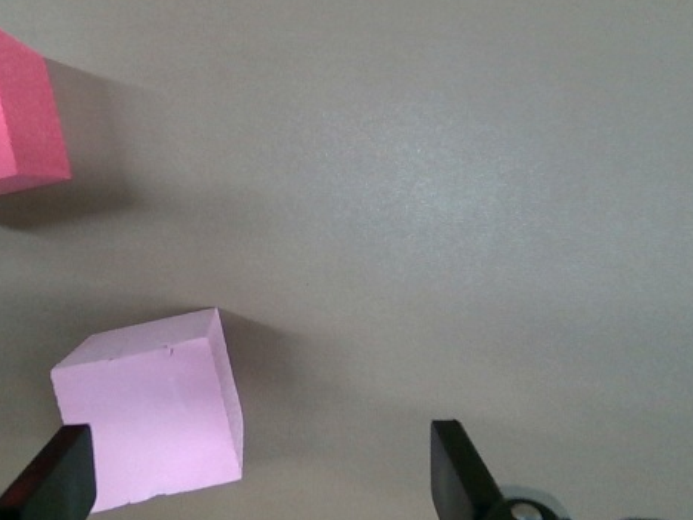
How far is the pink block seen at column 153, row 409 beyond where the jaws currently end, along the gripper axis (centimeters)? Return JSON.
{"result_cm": 5.5}

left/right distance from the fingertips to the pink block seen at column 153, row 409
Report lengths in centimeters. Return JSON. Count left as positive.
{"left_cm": 4.6}

